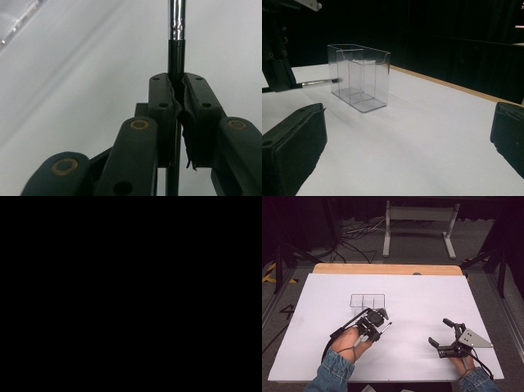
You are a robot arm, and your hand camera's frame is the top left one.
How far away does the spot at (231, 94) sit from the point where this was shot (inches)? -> 6.3 in
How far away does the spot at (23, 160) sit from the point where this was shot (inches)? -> 7.0 in
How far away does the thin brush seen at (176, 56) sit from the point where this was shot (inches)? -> 4.0 in
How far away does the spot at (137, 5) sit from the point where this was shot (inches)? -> 6.3 in
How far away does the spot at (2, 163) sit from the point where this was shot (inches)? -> 7.1 in
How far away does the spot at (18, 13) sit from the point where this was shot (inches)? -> 6.5 in
